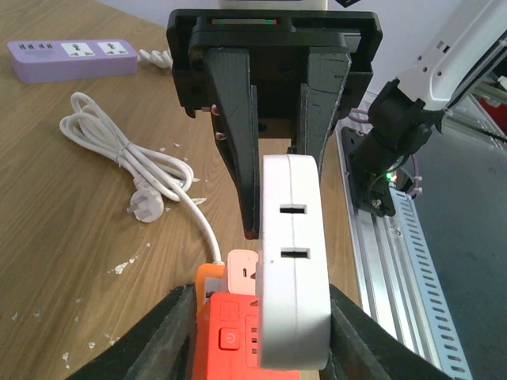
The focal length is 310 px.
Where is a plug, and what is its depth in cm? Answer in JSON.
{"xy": [146, 202], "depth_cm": 31.7}
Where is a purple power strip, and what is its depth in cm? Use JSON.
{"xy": [40, 61], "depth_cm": 39.1}
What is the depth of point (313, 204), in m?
0.087
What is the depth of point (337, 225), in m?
0.423
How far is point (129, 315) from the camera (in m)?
0.265
